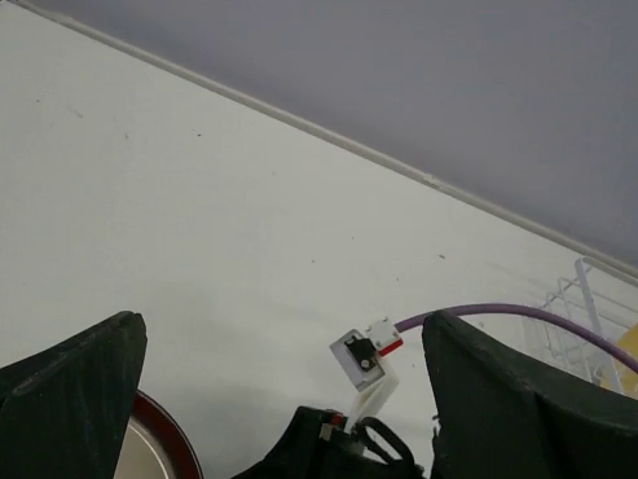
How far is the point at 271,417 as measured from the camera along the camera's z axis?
42.3cm

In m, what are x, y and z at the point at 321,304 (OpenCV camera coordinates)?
(0.002, 0.068, 0.523)

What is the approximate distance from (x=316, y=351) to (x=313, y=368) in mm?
19

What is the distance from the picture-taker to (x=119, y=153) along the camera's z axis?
1.686ft

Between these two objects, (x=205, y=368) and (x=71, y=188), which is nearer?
(x=205, y=368)

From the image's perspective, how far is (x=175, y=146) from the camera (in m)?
0.557

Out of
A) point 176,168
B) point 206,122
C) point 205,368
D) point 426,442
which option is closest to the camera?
point 205,368

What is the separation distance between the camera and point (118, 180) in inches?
19.39

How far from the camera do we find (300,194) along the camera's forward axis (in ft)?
1.997

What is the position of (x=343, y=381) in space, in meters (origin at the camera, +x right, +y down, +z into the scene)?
(0.023, 0.136, 0.480)

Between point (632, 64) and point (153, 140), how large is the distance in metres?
0.585

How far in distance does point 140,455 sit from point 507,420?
0.330 m

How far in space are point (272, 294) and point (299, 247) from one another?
0.249 ft

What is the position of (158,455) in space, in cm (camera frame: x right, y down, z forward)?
(-11.6, 15.6, 35.4)

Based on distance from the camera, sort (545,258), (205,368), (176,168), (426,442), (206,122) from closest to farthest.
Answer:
(205,368) → (426,442) → (176,168) → (206,122) → (545,258)

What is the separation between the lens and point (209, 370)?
421mm

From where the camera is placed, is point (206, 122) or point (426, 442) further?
point (206, 122)

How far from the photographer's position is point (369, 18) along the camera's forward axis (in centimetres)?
61.3

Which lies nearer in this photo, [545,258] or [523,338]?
[523,338]

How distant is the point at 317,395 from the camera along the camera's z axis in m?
0.457

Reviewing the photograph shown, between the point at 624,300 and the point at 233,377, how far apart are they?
698 mm

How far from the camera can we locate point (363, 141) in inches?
29.65

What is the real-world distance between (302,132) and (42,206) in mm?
349
